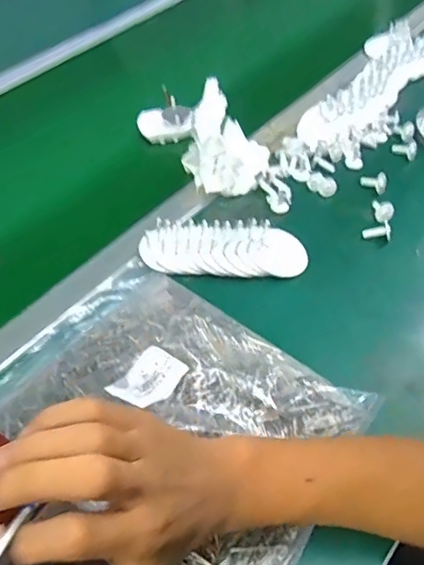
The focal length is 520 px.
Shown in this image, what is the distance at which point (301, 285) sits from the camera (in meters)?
0.521

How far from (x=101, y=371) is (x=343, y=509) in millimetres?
213

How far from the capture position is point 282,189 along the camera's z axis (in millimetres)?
608

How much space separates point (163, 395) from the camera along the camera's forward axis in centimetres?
39.4

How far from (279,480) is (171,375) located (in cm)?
13.3

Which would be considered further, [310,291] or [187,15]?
[187,15]

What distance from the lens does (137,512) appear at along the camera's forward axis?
0.227m

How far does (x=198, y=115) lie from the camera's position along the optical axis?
1.967 ft

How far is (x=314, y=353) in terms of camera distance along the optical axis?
1.615ft

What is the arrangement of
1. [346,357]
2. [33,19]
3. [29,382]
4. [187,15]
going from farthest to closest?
[33,19] > [187,15] > [346,357] > [29,382]

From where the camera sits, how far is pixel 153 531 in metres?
0.232

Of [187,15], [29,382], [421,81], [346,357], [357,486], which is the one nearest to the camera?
[357,486]

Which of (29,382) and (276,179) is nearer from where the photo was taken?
(29,382)

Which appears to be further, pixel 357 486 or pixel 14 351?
pixel 14 351

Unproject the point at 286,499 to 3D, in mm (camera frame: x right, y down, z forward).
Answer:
(45, 131, 301)

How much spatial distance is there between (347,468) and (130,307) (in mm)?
252

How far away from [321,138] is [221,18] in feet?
3.790

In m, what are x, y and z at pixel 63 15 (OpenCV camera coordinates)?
(-0.563, -1.008, 2.044)

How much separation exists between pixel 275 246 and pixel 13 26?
1774 millimetres

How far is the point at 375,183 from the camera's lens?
1.981 feet

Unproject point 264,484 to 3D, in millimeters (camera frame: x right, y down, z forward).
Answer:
(31, 120, 298)

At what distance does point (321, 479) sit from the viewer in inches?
12.23

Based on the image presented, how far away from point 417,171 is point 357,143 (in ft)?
0.270
